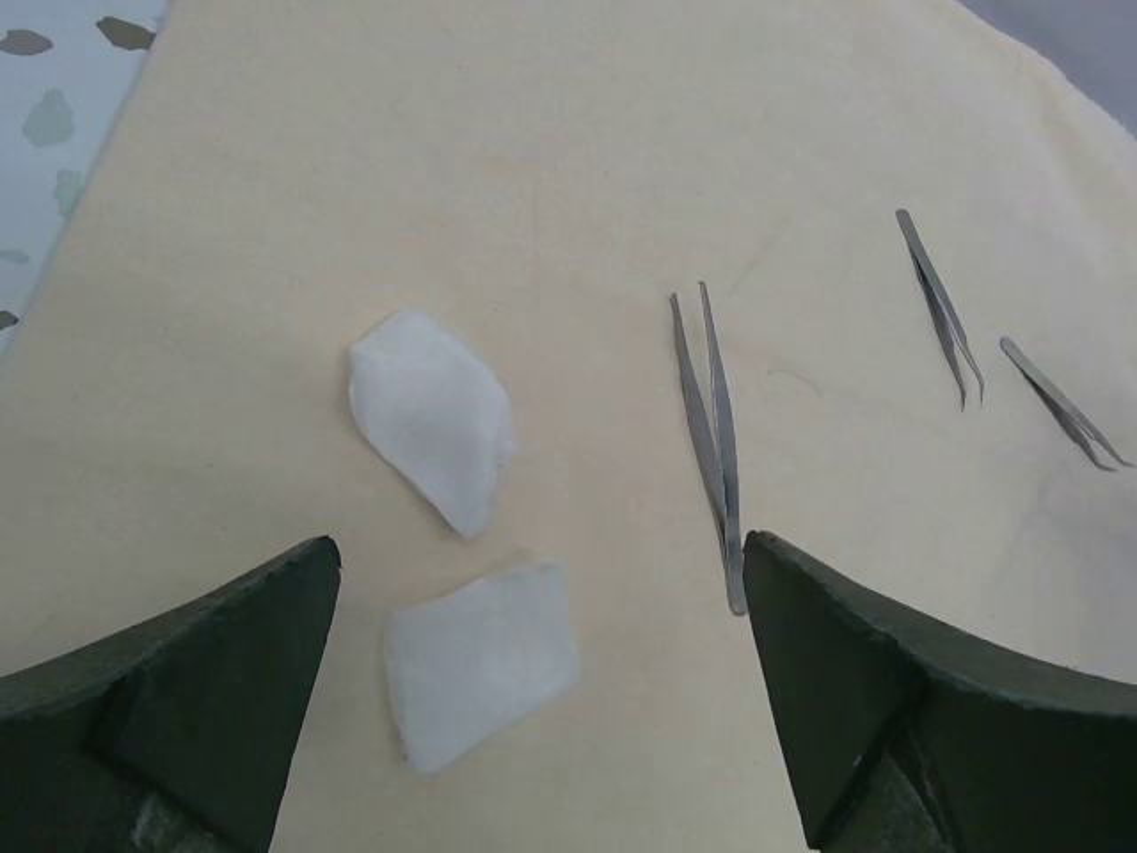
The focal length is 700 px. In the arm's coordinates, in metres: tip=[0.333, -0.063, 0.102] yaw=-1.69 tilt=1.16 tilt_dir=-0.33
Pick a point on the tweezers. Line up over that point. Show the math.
Tweezers: pixel (716, 452)
Where the gripper would land: (434, 574)
Offset right in the image ≈ 0.115 m
Offset up in the image ≈ 0.053 m
Image right, in the arm's axes = (cos(yaw), sin(yaw)) = (cos(-1.69), sin(-1.69)) = (-0.119, -0.993)
Image up, in the arm's axes = (-sin(yaw), cos(yaw)) = (0.993, -0.119)
Move = offset right × image right + offset up × image up = 0.115 × (-0.119, -0.993) + 0.053 × (0.993, -0.119) = (0.039, -0.121) m
Target = tip + move = (0.333, -0.063) + (0.039, -0.121) = (0.372, -0.184) m
Length of the move = √(0.039² + (-0.121)²) = 0.127 m
Lined up before the move (within 0.02 m)? 0.127 ≥ 0.02, so no
